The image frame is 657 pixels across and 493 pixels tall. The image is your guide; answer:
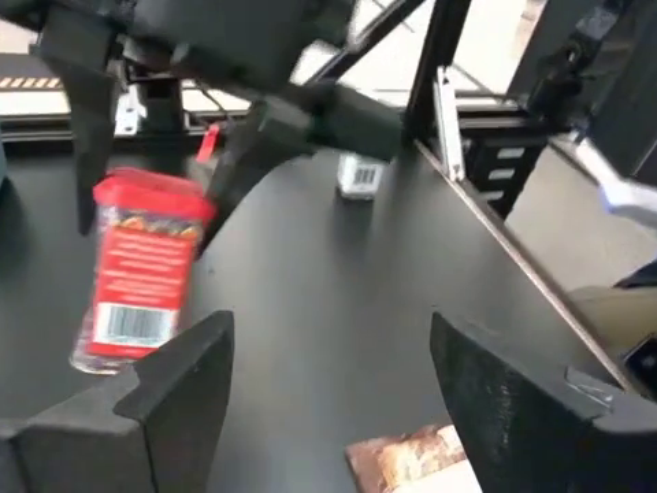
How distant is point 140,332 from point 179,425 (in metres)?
0.119

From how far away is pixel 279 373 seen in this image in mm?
340

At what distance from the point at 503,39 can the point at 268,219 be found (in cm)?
345.1

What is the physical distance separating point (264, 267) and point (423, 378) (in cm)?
17.3

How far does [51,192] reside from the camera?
454 millimetres

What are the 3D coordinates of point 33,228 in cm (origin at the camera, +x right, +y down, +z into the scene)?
(-29.1, -1.8, 41.3)

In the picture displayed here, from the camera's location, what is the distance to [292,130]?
0.597ft

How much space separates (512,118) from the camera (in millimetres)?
739

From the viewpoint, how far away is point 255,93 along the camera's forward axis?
0.604 feet

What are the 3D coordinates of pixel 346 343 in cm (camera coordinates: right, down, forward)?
(1.5, 8.1, 37.2)

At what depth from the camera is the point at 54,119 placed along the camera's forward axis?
0.537 meters

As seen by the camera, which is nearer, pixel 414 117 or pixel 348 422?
pixel 348 422

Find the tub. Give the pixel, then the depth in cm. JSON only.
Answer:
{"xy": [140, 267], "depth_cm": 16.6}

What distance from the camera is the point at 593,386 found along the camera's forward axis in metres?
0.070

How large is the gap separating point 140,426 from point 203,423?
1.02 inches

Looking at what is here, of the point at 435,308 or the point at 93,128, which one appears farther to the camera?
the point at 435,308

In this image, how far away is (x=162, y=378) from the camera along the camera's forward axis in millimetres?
67

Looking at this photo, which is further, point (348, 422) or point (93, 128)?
point (348, 422)
